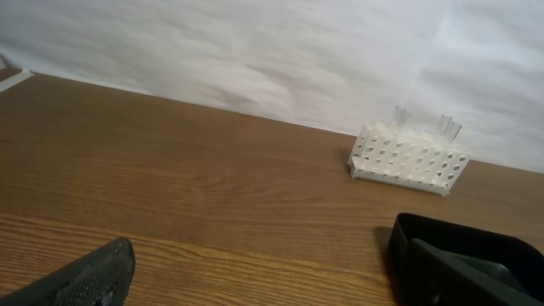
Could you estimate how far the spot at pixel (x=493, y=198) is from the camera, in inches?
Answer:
20.4 in or so.
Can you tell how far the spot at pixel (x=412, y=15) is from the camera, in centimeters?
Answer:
Looks like 52.4 cm.
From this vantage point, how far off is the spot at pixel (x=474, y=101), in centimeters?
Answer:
The camera is 59.4 cm from the spot at pixel (x=474, y=101).
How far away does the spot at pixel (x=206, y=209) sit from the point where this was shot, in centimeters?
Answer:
Close to 35.3 cm.
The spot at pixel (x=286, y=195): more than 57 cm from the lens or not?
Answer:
nope
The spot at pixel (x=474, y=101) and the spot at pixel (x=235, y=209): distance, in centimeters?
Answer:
About 57.8 cm.
